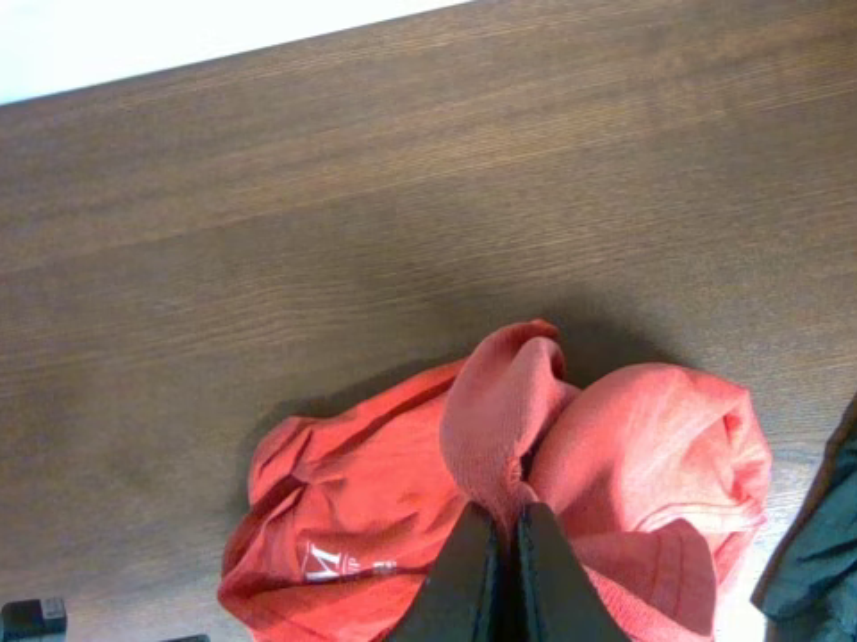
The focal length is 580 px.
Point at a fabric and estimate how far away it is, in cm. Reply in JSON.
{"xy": [425, 437], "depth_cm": 41.6}
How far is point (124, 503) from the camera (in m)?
0.452
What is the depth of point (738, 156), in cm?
45.8
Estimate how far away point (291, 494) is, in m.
0.412
